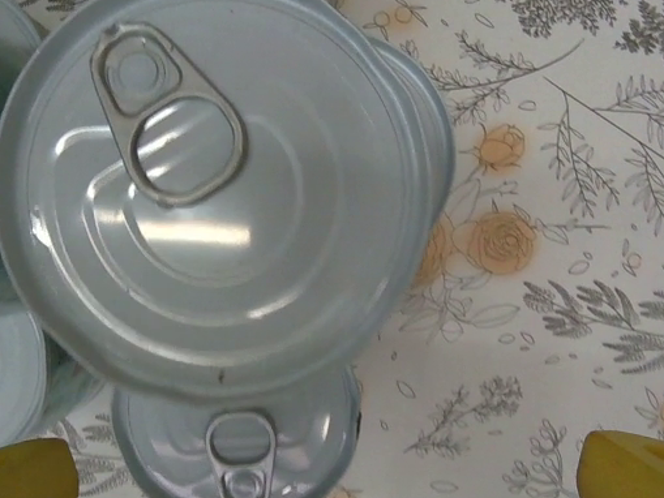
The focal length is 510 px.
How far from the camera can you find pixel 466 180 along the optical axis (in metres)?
0.21

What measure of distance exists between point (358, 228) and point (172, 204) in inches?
1.26

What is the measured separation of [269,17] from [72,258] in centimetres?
5.3

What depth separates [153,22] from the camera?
88mm

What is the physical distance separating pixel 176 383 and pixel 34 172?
0.04 metres

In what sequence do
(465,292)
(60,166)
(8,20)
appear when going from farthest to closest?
1. (465,292)
2. (8,20)
3. (60,166)

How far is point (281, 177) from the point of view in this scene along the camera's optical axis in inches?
3.45

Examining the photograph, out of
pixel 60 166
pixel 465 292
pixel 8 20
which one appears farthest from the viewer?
pixel 465 292

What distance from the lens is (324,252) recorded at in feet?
0.29

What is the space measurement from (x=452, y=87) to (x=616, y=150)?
0.241 feet

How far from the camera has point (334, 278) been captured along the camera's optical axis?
0.09 m

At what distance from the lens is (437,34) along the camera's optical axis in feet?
0.69

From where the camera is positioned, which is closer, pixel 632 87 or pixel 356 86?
pixel 356 86

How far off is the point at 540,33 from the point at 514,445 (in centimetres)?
17.2

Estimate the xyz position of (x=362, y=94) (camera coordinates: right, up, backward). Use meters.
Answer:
(0.005, 0.026, -0.088)

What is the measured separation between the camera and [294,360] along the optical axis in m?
0.09

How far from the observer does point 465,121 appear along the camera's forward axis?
21.2 cm

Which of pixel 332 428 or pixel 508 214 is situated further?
pixel 508 214

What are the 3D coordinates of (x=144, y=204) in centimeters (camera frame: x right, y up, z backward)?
(-3.2, 0.8, -8.7)

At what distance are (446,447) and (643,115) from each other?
16.1 cm

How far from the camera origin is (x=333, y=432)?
150 millimetres

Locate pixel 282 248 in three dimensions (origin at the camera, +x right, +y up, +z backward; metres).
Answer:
(-0.009, 0.000, -0.088)

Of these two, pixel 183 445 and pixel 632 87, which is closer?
pixel 183 445
